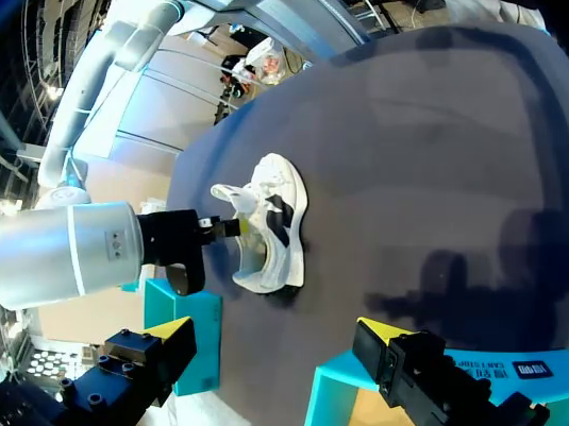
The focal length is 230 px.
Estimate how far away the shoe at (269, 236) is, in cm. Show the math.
Physical size ≈ 22.0 cm
Opposite edges: (253, 172), (282, 286)
Size in pixels = √((282 - 253)² + (286 - 172)²) = 118 px
Depth = focal length · physical size / size in pixels = 230 · 22.0 / 118 = 42.9 cm
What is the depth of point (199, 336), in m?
0.533
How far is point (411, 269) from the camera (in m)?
0.281
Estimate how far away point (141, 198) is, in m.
2.022
